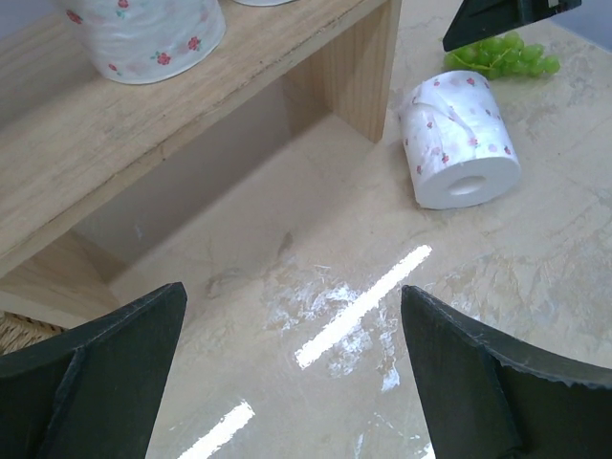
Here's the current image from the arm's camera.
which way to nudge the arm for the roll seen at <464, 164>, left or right Right
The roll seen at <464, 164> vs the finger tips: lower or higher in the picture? Higher
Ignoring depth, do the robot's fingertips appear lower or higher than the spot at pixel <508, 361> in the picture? Higher
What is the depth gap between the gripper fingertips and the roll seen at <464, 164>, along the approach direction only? Approx. 21.6 centimetres
